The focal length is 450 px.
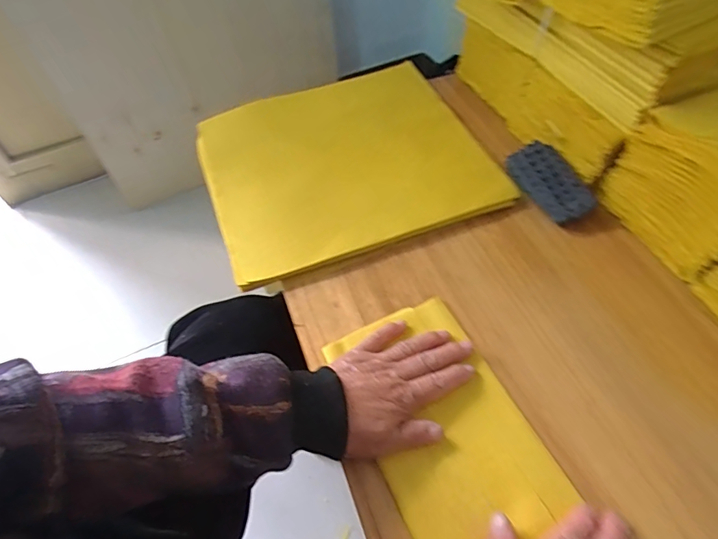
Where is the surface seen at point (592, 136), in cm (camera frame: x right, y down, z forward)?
(25.1, -14.4, 48.5)

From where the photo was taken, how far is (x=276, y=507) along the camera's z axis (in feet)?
2.497

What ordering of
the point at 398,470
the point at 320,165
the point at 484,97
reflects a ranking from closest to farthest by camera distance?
the point at 398,470
the point at 320,165
the point at 484,97

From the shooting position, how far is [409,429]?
13.97 inches

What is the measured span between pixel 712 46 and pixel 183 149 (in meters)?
1.037

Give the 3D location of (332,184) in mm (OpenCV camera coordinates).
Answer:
(-32, -100, 533)

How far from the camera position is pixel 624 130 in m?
0.451

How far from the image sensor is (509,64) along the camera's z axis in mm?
561

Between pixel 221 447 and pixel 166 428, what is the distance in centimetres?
3.8

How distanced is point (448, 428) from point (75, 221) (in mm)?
1208

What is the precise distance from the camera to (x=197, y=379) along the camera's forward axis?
30.8 cm

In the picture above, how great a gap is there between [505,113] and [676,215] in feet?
0.843

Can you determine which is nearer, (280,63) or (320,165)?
(320,165)

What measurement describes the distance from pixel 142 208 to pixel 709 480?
1.242m

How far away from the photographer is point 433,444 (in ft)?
1.195

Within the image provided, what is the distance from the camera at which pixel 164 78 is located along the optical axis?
0.961 metres

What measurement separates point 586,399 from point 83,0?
1.116m

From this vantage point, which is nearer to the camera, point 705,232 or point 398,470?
point 398,470

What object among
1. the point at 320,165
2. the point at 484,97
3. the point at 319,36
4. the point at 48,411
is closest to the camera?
the point at 48,411

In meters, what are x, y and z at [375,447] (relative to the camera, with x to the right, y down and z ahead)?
(0.013, 0.136, 0.346)

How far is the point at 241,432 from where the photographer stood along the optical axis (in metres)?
0.312

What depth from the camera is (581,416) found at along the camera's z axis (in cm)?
38.2

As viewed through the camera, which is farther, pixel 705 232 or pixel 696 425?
pixel 705 232
